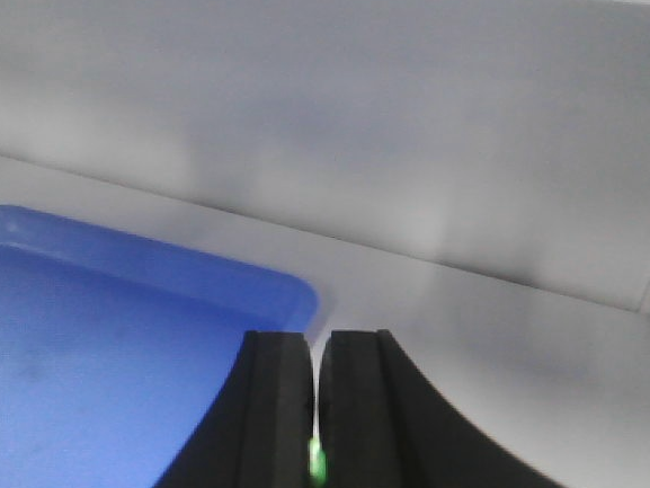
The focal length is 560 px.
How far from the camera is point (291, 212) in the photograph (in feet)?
1.887

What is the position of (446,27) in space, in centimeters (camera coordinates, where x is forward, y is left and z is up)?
(44.8, -9.8, 17.5)

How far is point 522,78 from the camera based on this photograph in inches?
17.56

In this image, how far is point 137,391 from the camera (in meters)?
0.353

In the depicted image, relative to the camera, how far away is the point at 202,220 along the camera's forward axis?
0.567 meters

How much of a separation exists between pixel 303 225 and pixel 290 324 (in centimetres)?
20.3

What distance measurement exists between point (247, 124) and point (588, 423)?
1.263 feet

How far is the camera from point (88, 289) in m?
0.442

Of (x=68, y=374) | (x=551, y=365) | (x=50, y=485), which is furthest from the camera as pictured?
(x=551, y=365)

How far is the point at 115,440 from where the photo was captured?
12.62 inches

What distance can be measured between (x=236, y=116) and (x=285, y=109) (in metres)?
0.055

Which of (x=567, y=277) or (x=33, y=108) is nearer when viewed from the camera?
(x=567, y=277)

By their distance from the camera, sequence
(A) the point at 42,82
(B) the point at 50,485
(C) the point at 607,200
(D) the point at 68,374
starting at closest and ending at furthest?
1. (B) the point at 50,485
2. (D) the point at 68,374
3. (C) the point at 607,200
4. (A) the point at 42,82

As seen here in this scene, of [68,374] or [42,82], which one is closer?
[68,374]

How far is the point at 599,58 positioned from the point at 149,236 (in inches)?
16.25

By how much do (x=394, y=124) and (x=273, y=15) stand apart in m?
0.146

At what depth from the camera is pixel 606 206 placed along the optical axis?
46.7cm

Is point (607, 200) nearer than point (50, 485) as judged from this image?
No

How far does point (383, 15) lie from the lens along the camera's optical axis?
46.0cm

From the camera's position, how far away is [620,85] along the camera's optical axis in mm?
426

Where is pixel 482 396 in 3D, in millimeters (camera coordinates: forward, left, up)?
(382, -106, -102)

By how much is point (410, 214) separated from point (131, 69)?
1.056 feet

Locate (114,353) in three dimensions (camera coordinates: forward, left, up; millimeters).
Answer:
(381, 143, -74)
